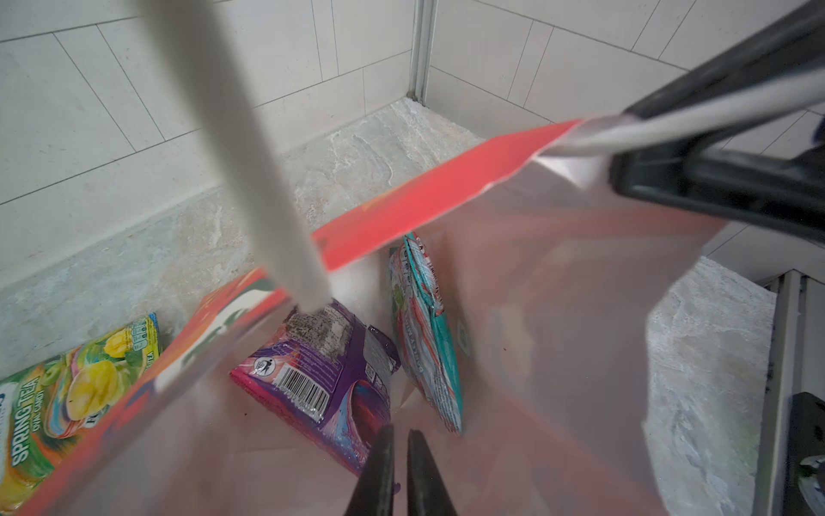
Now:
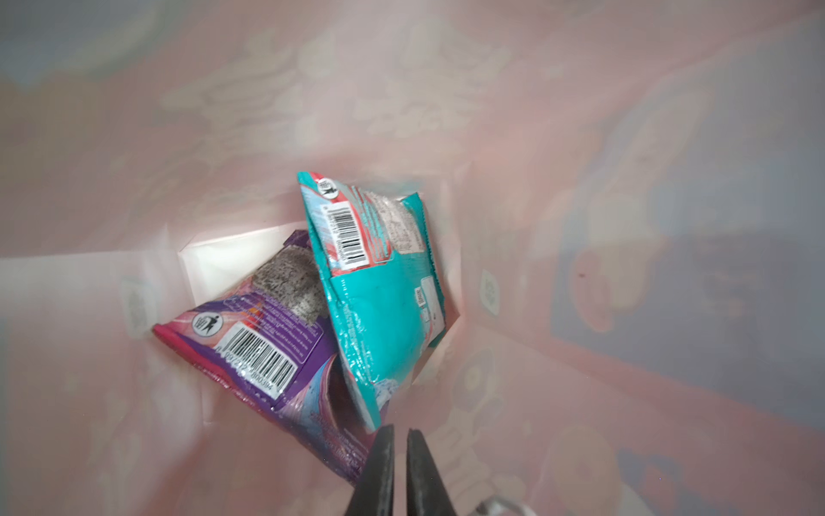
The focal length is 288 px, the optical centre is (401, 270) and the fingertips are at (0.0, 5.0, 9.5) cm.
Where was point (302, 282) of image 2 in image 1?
[322, 328]
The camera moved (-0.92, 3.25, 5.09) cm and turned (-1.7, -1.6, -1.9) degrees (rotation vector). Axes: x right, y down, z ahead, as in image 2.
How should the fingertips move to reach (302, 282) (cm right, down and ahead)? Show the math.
Match in image 1: (322, 328)
Lens distortion: small, but non-square pixels can throw off triangulation
Depth by eye ~ 17.7 cm
Right of the camera = (x - centre x) * depth / focal length = (302 - 401) * 17.7 / 288 = -6.1 cm
Down from the camera = (y - centre y) * depth / focal length = (282 - 270) * 17.7 / 288 = 0.7 cm
Offset = (right, down, depth) - fingertips = (-6.1, 0.7, 17.7) - (0.0, 5.0, 9.5) = (-6.1, -4.3, 8.2) cm
Would the fingertips close on that exact spot? no
